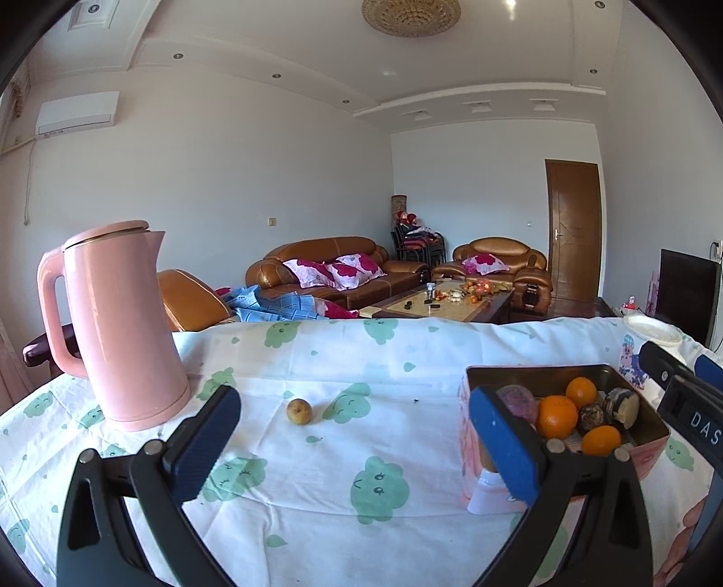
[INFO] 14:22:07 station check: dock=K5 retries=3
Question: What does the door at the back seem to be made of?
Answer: Brown wood

Question: is the camera less than 7 metres away from the spot at (558, 216)
Answer: Yes.

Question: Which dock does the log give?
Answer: Dock K5

Question: Are the camera and the small yellow fruit at pixel (298, 411) less than 0.2 metres apart?
Answer: No.

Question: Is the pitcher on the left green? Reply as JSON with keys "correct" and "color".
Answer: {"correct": false, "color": "pink"}

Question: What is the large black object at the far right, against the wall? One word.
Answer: Television

